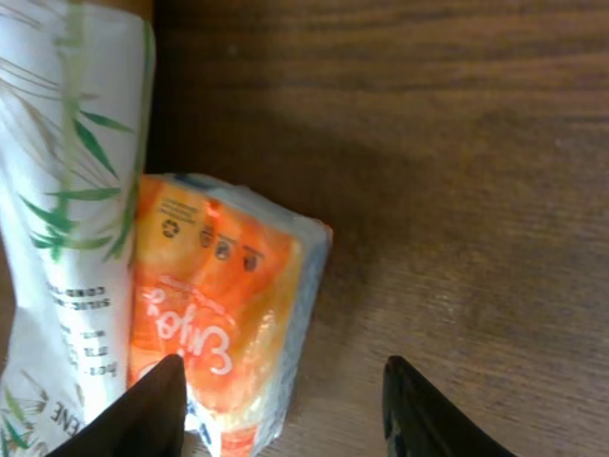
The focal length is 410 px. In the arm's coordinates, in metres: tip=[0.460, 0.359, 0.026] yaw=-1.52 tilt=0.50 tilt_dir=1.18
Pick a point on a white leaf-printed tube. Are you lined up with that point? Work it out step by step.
White leaf-printed tube: at (52, 56)
Where the gripper would land: (311, 341)
Error right in the picture ≈ -0.050 m
Error up in the picture ≈ 0.073 m
Picture right, in the arm's axes = (cos(yaw), sin(yaw)) = (cos(-1.52), sin(-1.52)) = (0.051, -0.999)
Picture up, in the arm's axes = (-sin(yaw), cos(yaw)) = (0.999, 0.051)
Move = error right · picture right + error up · picture up = -0.050 · (0.051, -0.999) + 0.073 · (0.999, 0.051) = (0.070, 0.054) m
Target = tip + move = (0.460, 0.359) + (0.070, 0.054) = (0.530, 0.413) m
Distance to move = √(0.070² + 0.054²) = 0.088 m
Lined up (within 0.02 m)? 0.088 ≥ 0.02, so no
